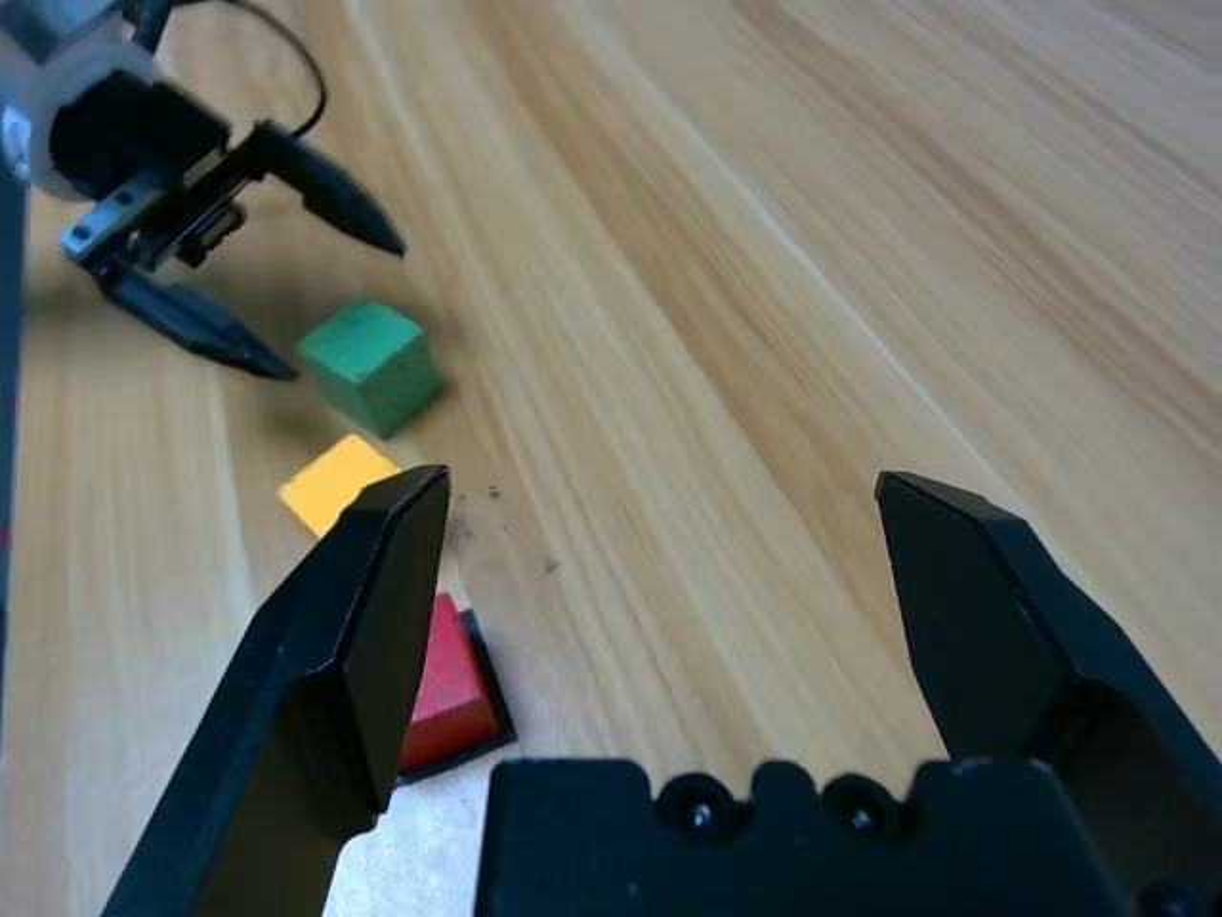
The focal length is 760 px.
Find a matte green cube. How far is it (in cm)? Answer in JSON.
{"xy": [367, 354], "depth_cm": 32.6}
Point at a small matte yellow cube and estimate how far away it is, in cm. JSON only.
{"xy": [325, 488], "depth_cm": 28.9}
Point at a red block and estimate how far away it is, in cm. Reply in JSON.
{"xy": [430, 740], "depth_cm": 24.7}
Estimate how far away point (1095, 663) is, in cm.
7.9
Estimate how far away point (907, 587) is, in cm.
11.8
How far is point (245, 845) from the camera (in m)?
0.066
